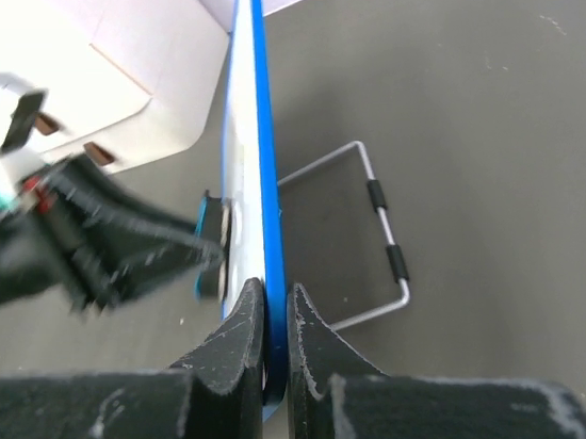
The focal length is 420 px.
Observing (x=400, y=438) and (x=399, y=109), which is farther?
(x=399, y=109)

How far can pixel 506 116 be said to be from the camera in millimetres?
300

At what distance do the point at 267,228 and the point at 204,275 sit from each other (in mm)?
174

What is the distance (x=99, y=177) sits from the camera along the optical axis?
0.29 meters

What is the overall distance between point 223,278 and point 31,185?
133 mm

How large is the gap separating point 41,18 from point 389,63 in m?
0.31

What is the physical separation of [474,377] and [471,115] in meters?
0.19

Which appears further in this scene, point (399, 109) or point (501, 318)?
point (399, 109)

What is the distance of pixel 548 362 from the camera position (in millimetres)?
221

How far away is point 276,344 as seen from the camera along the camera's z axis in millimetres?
90

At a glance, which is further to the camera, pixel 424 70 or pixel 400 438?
pixel 424 70

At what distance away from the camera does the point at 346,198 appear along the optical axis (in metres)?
0.34

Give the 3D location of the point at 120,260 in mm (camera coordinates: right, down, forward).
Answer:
(-117, 28, 281)

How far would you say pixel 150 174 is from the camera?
0.53 m

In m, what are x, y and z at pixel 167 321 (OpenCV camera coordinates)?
(-0.120, 0.097, 0.395)

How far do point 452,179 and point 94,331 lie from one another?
0.40 m

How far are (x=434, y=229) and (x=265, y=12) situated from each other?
1.304ft

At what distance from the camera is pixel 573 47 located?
29.9 cm

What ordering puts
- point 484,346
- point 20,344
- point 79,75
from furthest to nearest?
point 20,344 > point 79,75 > point 484,346

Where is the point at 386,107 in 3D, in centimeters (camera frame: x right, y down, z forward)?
(8.1, -9.7, 36.5)

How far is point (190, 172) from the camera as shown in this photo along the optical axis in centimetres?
48.4

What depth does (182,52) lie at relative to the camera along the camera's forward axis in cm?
49.3

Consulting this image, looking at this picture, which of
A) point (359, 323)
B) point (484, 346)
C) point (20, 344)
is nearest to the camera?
point (484, 346)
